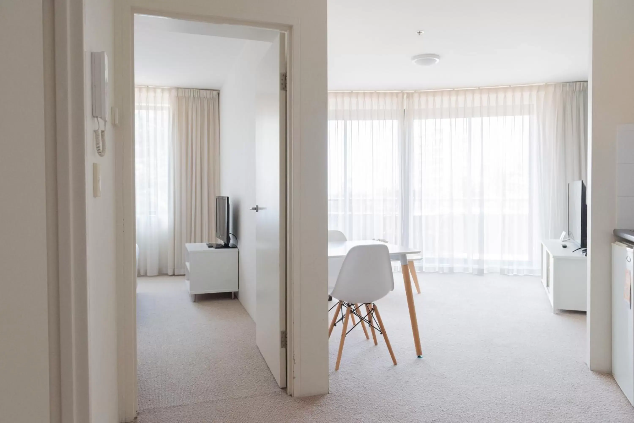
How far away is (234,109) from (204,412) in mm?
3652

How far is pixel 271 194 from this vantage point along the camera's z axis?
2.83m

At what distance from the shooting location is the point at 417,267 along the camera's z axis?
6.54 m

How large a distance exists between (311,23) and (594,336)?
8.62 ft

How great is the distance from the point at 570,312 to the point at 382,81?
3.48 m

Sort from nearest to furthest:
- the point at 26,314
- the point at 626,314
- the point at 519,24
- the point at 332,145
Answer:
the point at 26,314, the point at 626,314, the point at 519,24, the point at 332,145

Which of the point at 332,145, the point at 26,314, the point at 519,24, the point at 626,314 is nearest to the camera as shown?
the point at 26,314

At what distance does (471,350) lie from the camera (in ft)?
11.0

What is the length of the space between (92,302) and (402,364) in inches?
86.1

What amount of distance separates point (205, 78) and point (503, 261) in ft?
15.6

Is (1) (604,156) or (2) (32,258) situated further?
(1) (604,156)

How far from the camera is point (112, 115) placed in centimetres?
215

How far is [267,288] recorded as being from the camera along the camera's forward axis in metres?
2.96

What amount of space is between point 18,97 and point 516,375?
2.98m

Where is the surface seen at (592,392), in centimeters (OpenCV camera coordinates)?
(159, 105, 261)

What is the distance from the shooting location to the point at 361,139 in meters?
6.54

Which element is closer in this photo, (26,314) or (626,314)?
(26,314)

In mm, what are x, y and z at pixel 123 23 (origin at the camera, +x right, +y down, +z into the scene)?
(-972, -944, 2252)

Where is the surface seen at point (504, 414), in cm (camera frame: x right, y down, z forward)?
(99, 107, 236)

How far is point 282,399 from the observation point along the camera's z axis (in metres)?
2.56

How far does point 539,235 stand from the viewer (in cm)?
611

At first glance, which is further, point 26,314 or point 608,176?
point 608,176

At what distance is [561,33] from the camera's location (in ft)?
13.3
